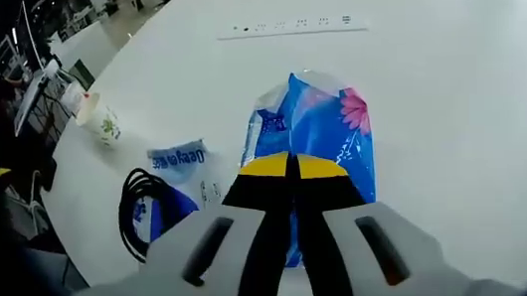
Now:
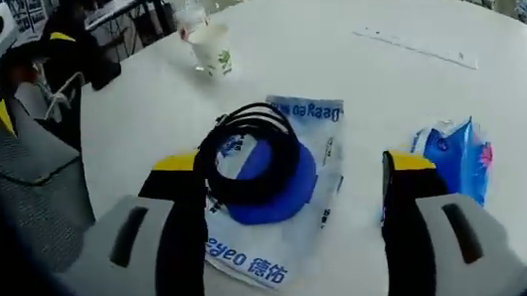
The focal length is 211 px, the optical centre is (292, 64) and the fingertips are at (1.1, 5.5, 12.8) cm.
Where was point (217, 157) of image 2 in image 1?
[134, 224]
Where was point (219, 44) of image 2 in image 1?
[98, 116]
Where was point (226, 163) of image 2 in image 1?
[142, 226]
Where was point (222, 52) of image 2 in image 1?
[103, 122]
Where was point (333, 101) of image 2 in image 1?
[194, 143]
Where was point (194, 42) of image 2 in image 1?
[80, 124]
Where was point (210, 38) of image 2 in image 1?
[90, 113]
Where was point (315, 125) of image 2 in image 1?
[189, 170]
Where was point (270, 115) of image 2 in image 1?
[144, 179]
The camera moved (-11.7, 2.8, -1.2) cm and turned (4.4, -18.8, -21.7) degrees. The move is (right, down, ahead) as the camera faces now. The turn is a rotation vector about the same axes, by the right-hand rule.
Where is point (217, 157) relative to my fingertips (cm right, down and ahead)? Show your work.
Match in image 1: (134, 224)
Lens distortion: too large to triangulate
Estimated depth ~ 20.9 cm
Right of the camera ~ -8.4 cm
Down from the camera ~ 10.5 cm
Offset = (right, down, depth) - fingertips = (-8.4, 10.5, 20.9) - (1.1, 5.5, 12.8) = (-9.5, 5.0, 8.1) cm
If I closed now, would that point be between the fingertips? no
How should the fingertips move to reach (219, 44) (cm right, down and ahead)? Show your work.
Match in image 1: (98, 116)
Lens distortion: too large to triangulate
Estimated depth ~ 30.1 cm
Right of the camera ~ -11.0 cm
Down from the camera ~ -3.0 cm
Offset = (right, down, depth) - fingertips = (-11.0, -3.0, 30.1) - (1.1, 5.5, 12.8) = (-12.1, -8.5, 17.3) cm
If I closed now, would that point be between the fingertips? no
